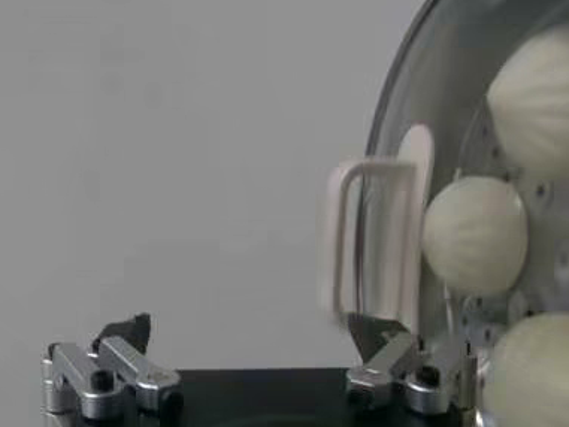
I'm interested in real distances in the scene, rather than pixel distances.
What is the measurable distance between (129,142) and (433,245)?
0.354 metres

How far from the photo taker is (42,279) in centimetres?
52.4

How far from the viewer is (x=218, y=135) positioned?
557 mm

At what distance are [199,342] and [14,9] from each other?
1.411ft

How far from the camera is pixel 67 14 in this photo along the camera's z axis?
52.2 centimetres

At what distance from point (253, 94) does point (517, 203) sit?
0.330m

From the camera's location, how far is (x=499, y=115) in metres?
0.269

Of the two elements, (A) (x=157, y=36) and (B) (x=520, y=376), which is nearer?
(B) (x=520, y=376)

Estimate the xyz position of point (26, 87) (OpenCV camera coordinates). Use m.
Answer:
(-0.290, -0.141, 0.516)

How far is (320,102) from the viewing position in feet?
1.887

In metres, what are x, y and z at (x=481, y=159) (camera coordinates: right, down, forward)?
(0.138, -0.039, 0.366)

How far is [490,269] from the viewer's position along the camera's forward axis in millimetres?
316

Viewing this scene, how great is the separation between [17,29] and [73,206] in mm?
209

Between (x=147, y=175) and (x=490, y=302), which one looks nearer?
(x=490, y=302)

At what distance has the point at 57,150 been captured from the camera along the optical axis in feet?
1.718

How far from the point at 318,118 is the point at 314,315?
0.228 metres

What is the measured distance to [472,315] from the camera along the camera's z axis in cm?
37.0

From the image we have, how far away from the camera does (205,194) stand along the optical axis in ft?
1.822

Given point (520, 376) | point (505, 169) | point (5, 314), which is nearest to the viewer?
point (520, 376)

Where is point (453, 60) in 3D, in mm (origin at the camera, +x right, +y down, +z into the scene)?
(110, -101, 338)

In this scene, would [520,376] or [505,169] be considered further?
[505,169]

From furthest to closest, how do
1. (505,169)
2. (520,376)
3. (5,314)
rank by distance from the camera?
(5,314) > (505,169) > (520,376)

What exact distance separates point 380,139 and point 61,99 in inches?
14.20
